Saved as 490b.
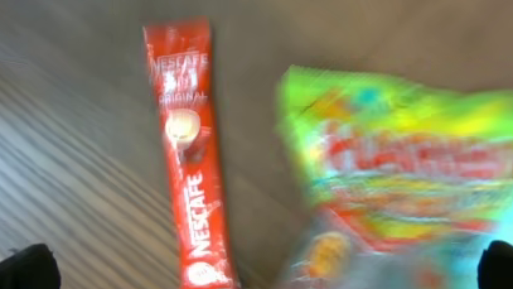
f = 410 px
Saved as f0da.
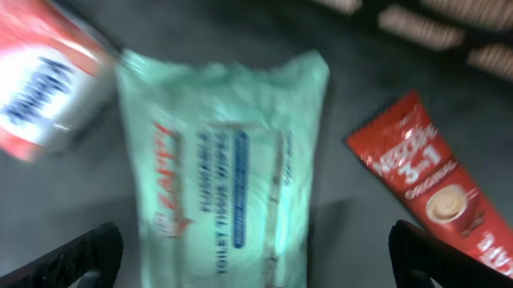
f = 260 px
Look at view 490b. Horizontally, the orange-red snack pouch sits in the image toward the left.
